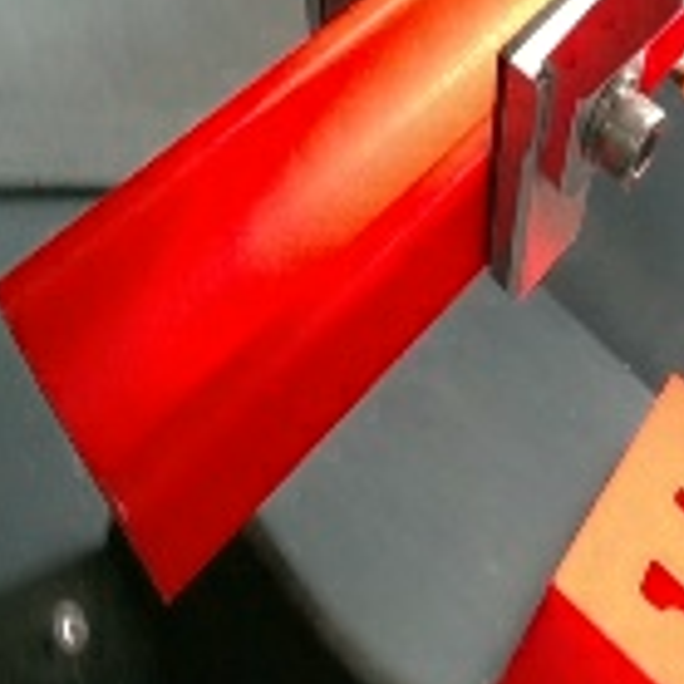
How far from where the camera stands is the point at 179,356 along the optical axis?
10.0 centimetres

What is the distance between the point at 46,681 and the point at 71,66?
259 millimetres

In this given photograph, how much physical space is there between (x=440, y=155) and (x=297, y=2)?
17.51 inches

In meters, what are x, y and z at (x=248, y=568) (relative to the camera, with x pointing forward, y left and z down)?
(0.208, 0.024, 0.045)

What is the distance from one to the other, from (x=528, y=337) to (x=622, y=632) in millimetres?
278

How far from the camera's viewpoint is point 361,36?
12.0 cm

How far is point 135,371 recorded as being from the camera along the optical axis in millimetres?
99

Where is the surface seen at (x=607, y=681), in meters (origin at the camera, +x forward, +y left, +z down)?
(0.255, -0.090, 0.086)

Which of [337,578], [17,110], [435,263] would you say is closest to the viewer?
[435,263]

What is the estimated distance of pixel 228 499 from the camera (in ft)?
0.368

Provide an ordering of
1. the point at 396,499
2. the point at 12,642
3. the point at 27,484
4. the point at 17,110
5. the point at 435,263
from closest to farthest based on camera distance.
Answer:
the point at 435,263
the point at 12,642
the point at 27,484
the point at 396,499
the point at 17,110

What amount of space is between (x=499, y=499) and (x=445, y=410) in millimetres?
51

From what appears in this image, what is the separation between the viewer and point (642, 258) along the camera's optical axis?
21.87 inches

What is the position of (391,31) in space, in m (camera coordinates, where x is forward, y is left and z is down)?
(0.122, -0.008, -0.038)

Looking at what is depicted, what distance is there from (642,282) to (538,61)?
0.492m

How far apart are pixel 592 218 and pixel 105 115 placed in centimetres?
36.0

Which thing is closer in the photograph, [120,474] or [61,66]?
[120,474]

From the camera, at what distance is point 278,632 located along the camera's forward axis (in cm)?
20.2

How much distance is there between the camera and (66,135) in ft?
1.285

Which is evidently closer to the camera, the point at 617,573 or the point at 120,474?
the point at 120,474

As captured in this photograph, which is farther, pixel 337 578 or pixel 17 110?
pixel 17 110

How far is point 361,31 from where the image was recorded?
12.0 cm

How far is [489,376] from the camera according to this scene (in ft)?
1.502
